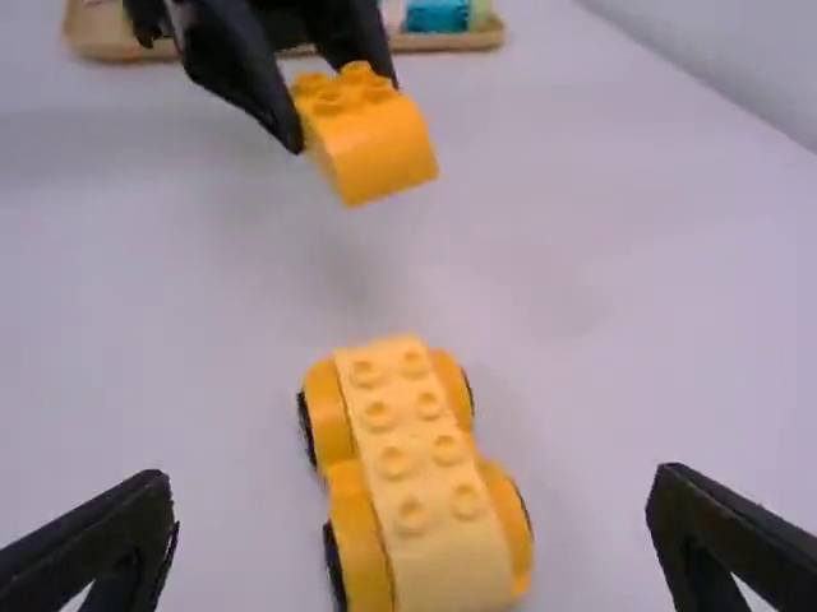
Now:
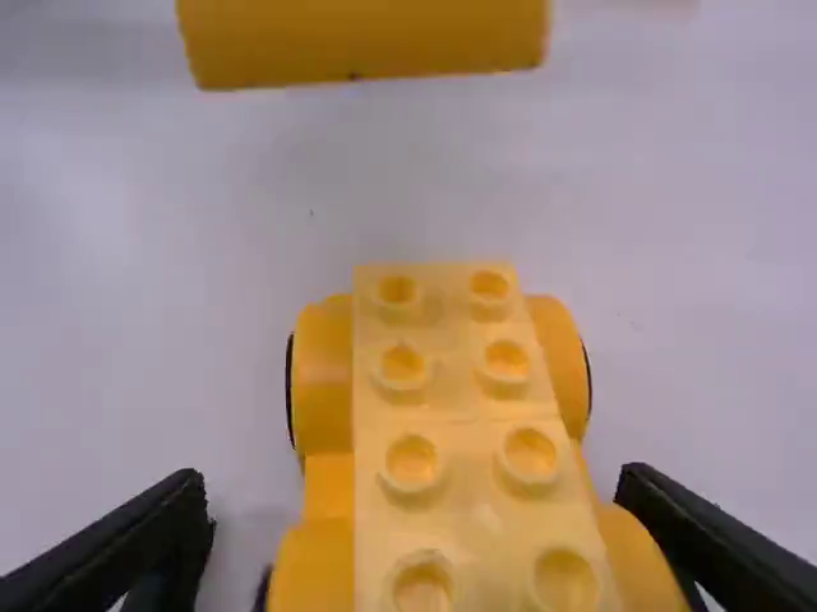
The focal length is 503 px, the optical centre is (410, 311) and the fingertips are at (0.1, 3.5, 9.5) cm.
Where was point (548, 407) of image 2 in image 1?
[451, 421]
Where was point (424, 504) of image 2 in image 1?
[402, 478]
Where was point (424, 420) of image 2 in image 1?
[394, 439]
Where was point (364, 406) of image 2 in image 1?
[362, 436]
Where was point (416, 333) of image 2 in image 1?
[381, 393]
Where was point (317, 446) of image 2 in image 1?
[334, 458]
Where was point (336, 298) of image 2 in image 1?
[324, 364]
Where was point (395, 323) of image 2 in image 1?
[368, 388]
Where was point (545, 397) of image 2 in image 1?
[449, 415]
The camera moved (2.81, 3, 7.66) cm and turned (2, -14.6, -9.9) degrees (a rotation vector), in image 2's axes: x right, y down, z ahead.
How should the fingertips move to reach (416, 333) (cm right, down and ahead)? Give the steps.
Match in image 1: (381, 393)
Lens distortion: small
Corrected for the turn = (381, 393) rotated by (-2, 14.6, 9.9) degrees = (494, 417)
Disparity in y = 417 - 333 = 84 px
Pixels from centre = 417 - 311 = 106 px
Depth = (focal length * move down - pixels from centre * move ahead) / disparity = (503 * 3 - 106 * 7.66) / 84 = (1509 - 811.96) / 84 = 697.04 / 84 = 8.3 cm
Right of the camera = (x - centre x) * depth / focal length = (416 - 410) * 8.3 / 503 = 0.1 cm
Down from the camera = (y - centre y) * depth / focal length = (333 - 311) * 8.3 / 503 = 0.4 cm
Offset = (right, down, depth) - fingertips = (0.1, 0.4, 8.3) - (0.1, 3.5, 9.5) = (0.0, -3.1, -1.2) cm
Between the fingers? no
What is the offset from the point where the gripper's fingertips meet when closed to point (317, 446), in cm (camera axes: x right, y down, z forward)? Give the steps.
Match in image 1: (334, 458)
Lens distortion: small
Corrected for the turn = (334, 458) rotated by (-2, 14.6, 9.9) degrees = (437, 471)
Disparity in x = 437 - 317 = 120 px
Pixels from centre = 437 - 410 = 27 px
Depth = (focal length * move right - pixels from centre * move ahead) / disparity = (503 * 2.81 - 27 * 7.66) / 120 = (1413.43 - 206.82) / 120 = 1206.61 / 120 = 10.1 cm
Right of the camera = (x - centre x) * depth / focal length = (317 - 410) * 10.1 / 503 = -1.9 cm
Down from the camera = (y - centre y) * depth / focal length = (446 - 311) * 10.1 / 503 = 2.7 cm
Offset = (right, down, depth) - fingertips = (-1.9, 2.7, 10.1) - (0.1, 3.5, 9.5) = (-2.0, -0.8, 0.6) cm
Between the fingers? maybe
